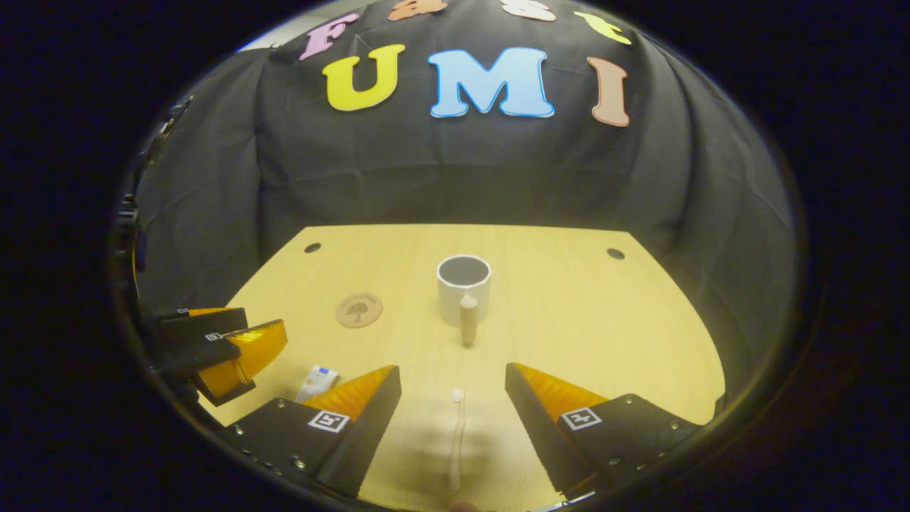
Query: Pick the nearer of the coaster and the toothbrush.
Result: the toothbrush
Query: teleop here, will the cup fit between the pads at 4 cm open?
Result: no
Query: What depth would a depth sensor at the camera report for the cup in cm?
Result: 36.7 cm
